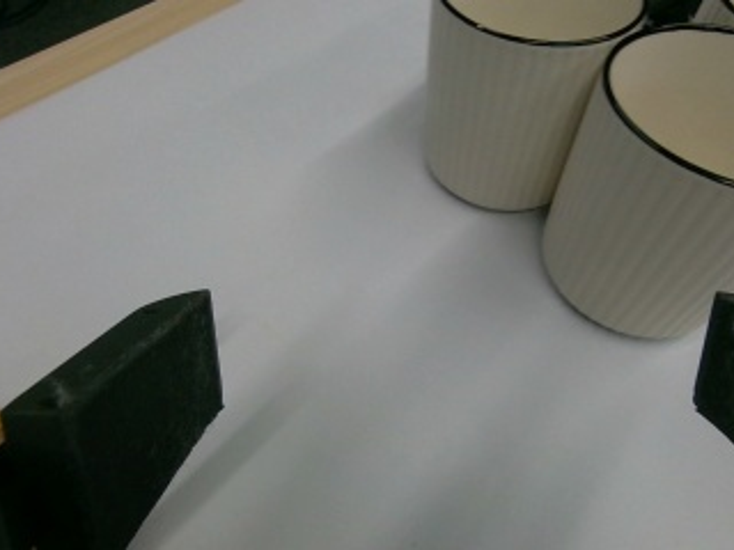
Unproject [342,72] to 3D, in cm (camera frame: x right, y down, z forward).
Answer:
(-1.5, -13.2, 32.5)

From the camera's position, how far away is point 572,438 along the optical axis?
0.186 metres

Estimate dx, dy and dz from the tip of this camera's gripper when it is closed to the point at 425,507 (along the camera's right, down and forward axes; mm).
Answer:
(1, 76, 65)

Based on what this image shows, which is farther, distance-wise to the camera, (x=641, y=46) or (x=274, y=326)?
(x=274, y=326)

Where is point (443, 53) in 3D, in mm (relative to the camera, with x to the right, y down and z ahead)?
(32, -91, 202)

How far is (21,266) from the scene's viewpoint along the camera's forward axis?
247mm

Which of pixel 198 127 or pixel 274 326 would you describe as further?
pixel 198 127

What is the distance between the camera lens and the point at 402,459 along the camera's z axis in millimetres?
187

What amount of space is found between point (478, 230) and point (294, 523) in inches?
6.00

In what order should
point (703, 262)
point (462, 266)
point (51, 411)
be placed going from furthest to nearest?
point (462, 266), point (703, 262), point (51, 411)

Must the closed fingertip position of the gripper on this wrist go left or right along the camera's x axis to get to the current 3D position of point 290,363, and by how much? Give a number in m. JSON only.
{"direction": "left", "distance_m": 0.052}

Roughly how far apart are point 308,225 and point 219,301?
0.186 ft

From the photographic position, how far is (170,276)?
240mm

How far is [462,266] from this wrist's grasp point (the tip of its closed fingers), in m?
0.124

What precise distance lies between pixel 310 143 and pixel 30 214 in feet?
0.478

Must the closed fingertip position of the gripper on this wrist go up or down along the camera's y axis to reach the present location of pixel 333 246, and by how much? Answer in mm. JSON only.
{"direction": "up", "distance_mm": 21}

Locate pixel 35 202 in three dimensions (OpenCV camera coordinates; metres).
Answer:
(-0.169, -0.037, 0.270)

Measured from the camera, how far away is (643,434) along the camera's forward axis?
0.609ft

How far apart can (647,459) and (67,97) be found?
367mm

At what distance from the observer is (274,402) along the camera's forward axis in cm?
20.3

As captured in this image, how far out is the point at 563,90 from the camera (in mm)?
185

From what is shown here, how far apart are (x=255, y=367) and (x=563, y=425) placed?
12.6 centimetres

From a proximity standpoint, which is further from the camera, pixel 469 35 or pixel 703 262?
pixel 469 35

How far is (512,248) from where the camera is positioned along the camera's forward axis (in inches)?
9.37

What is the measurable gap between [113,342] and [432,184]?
21.2 centimetres

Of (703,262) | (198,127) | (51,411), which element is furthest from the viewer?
(198,127)

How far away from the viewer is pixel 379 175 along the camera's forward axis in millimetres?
270
